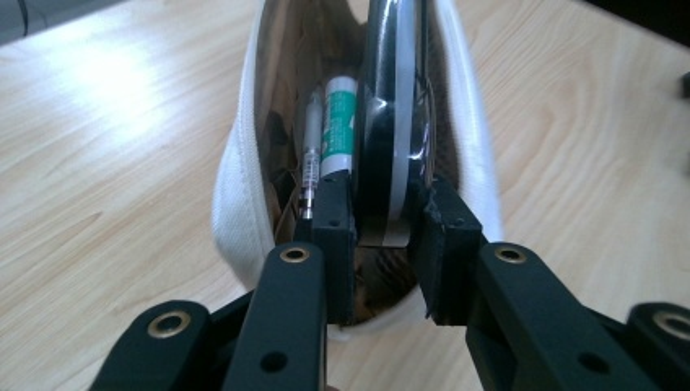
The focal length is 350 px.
### what depth is the surface at [77, 98] at
253 millimeters

### Which is at a greater distance from the camera, the surface at [148, 106] or the surface at [21, 215]?
the surface at [148, 106]

### Distance from camera to the surface at [267, 238]: does it exceed 45 millimeters?
yes

### I need to know: is the surface at [451, 308] over 40 millimeters from the camera?
yes

### how far away is the surface at [671, 233] from the camera in this shot
237 millimeters

### distance camera the surface at [186, 173]
227 millimeters

### Estimate how far the surface at [451, 308] lies from the surface at [148, 106] in the physical scene.
259 millimeters

